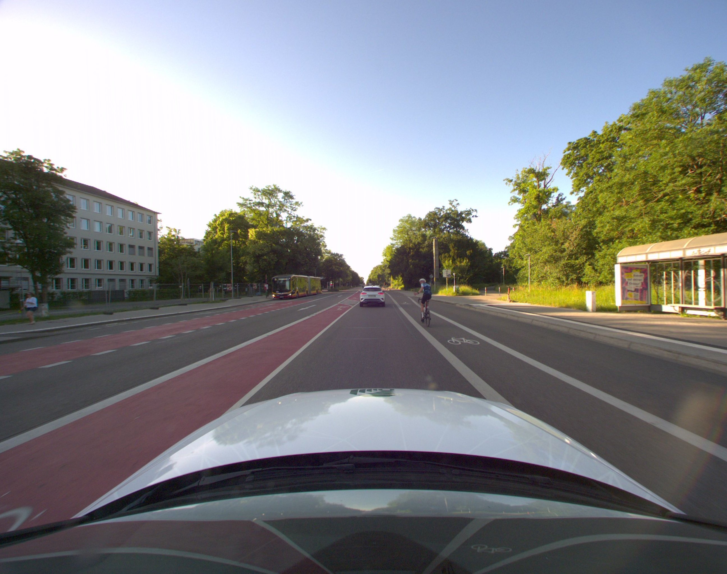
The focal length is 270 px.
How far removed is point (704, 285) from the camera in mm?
10309

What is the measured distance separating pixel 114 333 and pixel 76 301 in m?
36.6

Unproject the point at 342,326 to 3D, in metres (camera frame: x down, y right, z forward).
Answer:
(1.53, -0.98, 10.25)

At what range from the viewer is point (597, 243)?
25671mm

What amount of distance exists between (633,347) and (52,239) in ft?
152

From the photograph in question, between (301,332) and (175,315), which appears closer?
(301,332)

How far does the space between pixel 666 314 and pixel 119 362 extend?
18.9 m

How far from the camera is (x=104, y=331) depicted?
1161 centimetres

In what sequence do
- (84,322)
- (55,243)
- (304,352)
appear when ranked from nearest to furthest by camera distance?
(304,352), (84,322), (55,243)

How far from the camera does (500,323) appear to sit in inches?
411

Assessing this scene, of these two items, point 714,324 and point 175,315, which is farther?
point 175,315

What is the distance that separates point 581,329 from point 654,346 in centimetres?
213

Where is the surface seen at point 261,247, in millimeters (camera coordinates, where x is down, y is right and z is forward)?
(-6696, -19129, 48674)

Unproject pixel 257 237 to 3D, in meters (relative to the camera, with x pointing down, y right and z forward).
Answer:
(-8.77, -20.48, 50.35)

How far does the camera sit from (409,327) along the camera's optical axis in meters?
9.65

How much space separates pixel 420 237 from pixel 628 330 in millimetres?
60686

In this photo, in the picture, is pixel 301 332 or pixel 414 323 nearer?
pixel 301 332

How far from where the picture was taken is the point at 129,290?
166 ft

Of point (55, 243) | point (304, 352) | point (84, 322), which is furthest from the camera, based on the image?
point (55, 243)

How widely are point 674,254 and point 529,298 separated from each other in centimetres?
963

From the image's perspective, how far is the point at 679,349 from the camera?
5590 mm

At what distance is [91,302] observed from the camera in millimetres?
37281

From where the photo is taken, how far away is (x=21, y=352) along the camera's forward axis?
7686 mm
